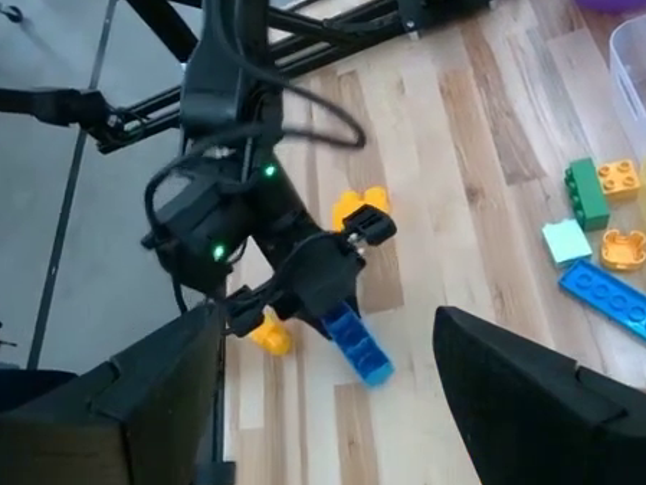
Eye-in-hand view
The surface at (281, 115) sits 14 inches from the camera.
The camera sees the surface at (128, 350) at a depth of 3 inches.
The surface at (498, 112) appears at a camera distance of 23 inches.
